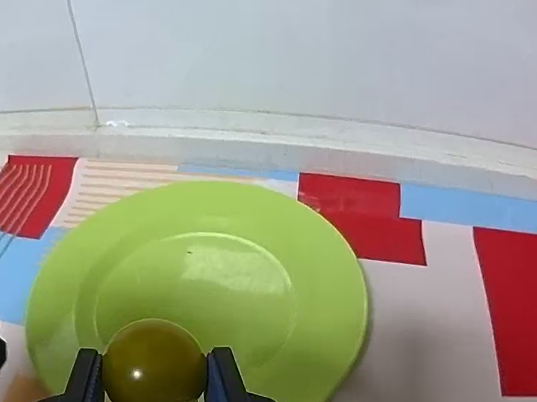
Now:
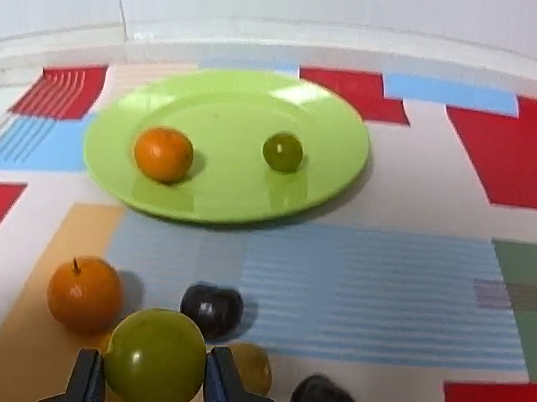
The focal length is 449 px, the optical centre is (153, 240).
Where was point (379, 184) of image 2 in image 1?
[374, 365]
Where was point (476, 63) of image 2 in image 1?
[513, 169]
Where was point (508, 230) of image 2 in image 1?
out of view
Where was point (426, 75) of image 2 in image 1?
[451, 185]
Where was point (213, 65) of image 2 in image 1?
[196, 165]
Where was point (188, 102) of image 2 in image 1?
[158, 233]
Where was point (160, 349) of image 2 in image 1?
moved
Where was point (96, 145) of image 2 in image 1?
[43, 299]
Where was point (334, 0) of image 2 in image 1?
[347, 89]
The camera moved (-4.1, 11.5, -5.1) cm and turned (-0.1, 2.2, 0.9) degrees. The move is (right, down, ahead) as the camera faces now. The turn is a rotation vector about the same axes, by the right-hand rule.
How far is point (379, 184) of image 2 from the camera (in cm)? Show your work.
Same point in image 1: (374, 365)
Lens distortion: too large to triangulate
Estimated depth: about 29.0 cm
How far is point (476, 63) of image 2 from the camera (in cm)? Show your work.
Same point in image 1: (513, 169)
Lens distortion: too large to triangulate
Estimated depth: about 34.1 cm
